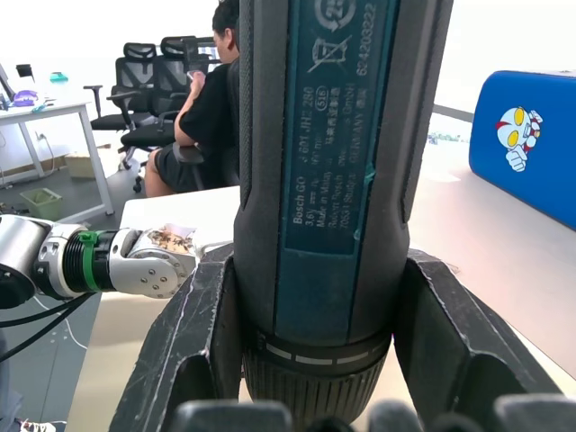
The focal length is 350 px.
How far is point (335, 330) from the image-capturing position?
7.0 cm

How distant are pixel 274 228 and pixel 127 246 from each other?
0.283 m

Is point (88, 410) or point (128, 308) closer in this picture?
point (88, 410)

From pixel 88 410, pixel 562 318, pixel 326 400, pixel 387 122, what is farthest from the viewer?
pixel 562 318

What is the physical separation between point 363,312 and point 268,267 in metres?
0.021

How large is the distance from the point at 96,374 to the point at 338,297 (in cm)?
30.3

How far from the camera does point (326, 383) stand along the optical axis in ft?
0.246

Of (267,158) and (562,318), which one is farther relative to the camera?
(562,318)

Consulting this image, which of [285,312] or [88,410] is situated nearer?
[285,312]

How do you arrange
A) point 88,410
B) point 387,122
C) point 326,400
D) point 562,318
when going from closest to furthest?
point 387,122 < point 326,400 < point 88,410 < point 562,318

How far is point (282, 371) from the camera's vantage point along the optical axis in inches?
2.99

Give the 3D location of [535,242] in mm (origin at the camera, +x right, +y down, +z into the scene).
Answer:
(321, 36, 455)

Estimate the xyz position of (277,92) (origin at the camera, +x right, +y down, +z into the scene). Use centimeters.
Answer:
(-0.2, -2.0, 5.8)

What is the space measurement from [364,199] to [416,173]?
0.012 m

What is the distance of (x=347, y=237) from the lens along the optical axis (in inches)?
2.46

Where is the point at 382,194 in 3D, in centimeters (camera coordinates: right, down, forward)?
(1.6, -0.3, 6.1)

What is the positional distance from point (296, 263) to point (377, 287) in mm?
17

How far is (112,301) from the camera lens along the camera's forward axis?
37.4cm

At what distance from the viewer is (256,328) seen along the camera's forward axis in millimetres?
76

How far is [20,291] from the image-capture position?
0.293 m

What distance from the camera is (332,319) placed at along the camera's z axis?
69 millimetres

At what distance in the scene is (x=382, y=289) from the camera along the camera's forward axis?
0.070 metres

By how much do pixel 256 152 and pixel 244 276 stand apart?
0.085 ft
